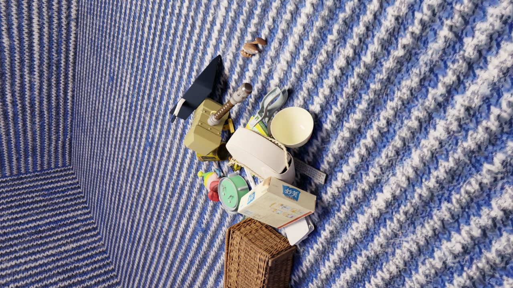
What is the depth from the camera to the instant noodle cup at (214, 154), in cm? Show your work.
Edges: (196, 156), (225, 143)
True size across the view ≈ 12.1 cm
Apparent size = √((225 − 196)² + (156 − 143)²) = 32 px
Focal length ≈ 370 px
Distance from the camera = focal length × true size / apparent size = 370 × 12.1 / 32 = 139.9 cm
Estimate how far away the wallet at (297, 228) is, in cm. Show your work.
Edges: (286, 237), (313, 224)
True size across the view ≈ 8.9 cm
Apparent size = √((313 − 286)² + (237 − 224)²) = 30 px
Distance from the camera = focal length × true size / apparent size = 370 × 8.9 / 30 = 109.8 cm
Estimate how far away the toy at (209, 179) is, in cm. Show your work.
Edges: (200, 170), (215, 201)
True size across the view ≈ 13.3 cm
Apparent size = √((215 − 200)² + (201 − 170)²) = 34 px
Distance from the camera = focal length × true size / apparent size = 370 × 13.3 / 34 = 144.7 cm
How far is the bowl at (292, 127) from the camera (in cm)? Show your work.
Edges: (269, 127), (313, 127)
True size across the view ≈ 12.3 cm
Apparent size = 313 − 269 = 44 px
Distance from the camera = focal length × true size / apparent size = 370 × 12.3 / 44 = 103.4 cm
